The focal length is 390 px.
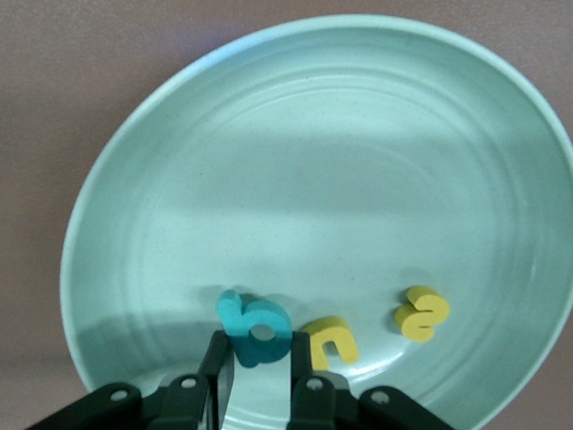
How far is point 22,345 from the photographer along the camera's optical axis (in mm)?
159

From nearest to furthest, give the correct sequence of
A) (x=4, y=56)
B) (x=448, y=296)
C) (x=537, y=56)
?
1. (x=4, y=56)
2. (x=537, y=56)
3. (x=448, y=296)

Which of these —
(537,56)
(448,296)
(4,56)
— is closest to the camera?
(4,56)

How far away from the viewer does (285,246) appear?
6.22 inches

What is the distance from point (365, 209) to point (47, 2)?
0.131 metres

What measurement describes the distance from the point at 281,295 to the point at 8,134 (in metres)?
0.117

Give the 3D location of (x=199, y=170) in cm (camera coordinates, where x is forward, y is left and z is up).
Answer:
(14.2, 3.2, 1.6)

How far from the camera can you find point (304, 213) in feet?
0.507

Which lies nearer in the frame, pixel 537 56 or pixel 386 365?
pixel 537 56

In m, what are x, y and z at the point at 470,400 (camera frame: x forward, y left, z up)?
(0.181, -0.087, -0.088)

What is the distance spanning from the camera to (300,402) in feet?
0.357

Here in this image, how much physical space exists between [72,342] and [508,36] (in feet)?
0.638

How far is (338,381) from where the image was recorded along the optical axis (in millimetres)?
136

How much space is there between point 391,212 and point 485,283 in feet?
0.193

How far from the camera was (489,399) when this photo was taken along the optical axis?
0.581 feet

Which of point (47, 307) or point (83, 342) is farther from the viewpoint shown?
point (47, 307)

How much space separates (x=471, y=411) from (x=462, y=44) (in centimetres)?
16.2

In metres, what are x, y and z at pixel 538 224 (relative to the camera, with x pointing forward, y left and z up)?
(0.155, -0.103, -0.004)

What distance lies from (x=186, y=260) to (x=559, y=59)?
169 millimetres

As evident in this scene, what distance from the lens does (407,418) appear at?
0.100m

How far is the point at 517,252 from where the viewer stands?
0.540 feet

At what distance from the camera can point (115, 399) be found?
0.353ft
